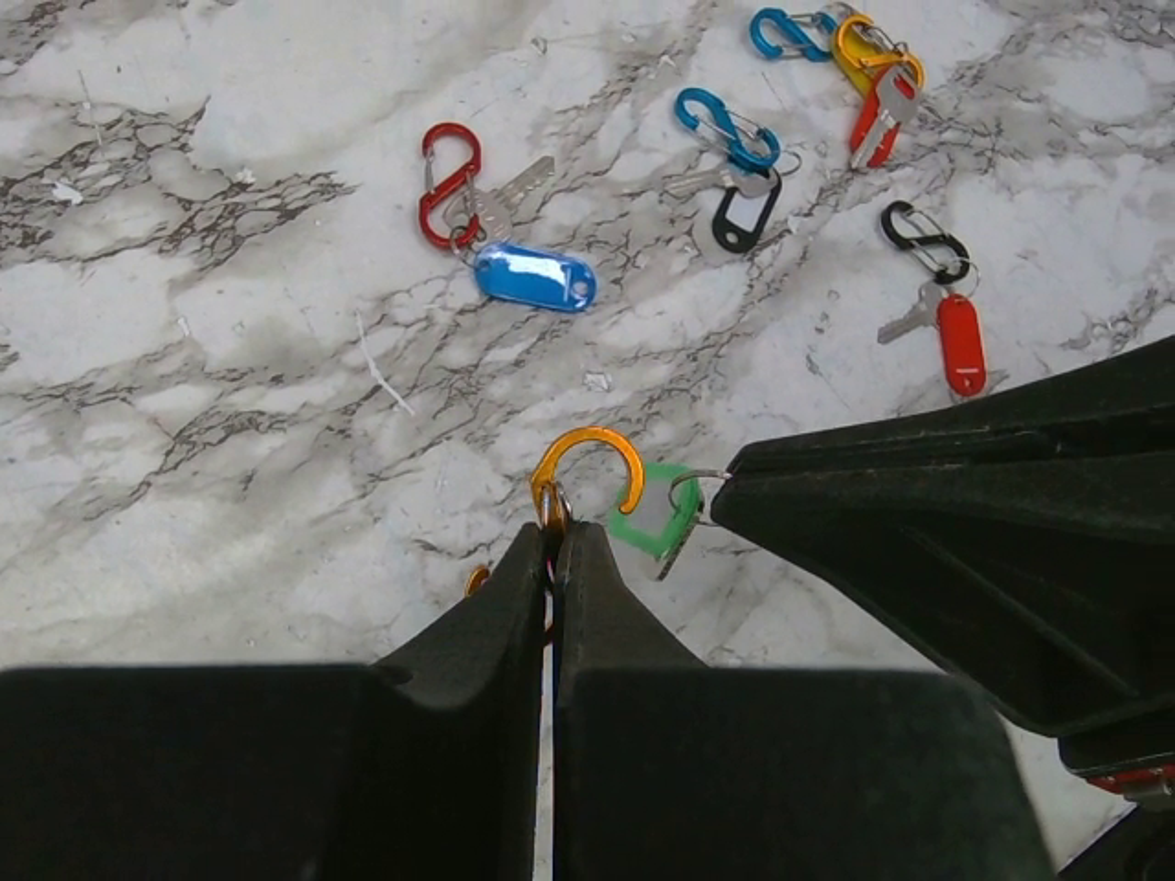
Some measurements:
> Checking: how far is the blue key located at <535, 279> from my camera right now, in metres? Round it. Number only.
0.28
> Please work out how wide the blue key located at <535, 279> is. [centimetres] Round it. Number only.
2
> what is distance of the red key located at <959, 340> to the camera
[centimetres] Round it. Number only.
34
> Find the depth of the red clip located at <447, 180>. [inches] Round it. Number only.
11
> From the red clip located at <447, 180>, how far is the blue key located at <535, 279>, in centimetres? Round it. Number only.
5
